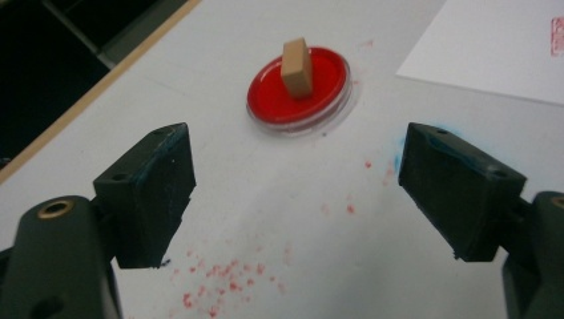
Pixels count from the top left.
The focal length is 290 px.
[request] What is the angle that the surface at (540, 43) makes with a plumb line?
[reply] 90 degrees
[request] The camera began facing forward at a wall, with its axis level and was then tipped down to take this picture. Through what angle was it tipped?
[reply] 49 degrees
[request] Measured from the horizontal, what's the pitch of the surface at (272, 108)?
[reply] 4 degrees
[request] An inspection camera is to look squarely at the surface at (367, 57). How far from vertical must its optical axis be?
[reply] 0 degrees
